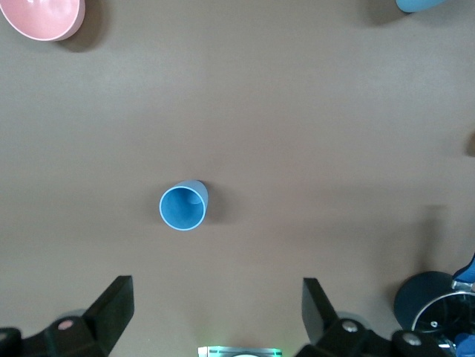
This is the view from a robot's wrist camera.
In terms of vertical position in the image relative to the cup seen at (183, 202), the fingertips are further down.
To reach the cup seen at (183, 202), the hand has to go left.
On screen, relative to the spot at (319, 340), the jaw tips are higher.
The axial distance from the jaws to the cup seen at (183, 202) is 41cm.
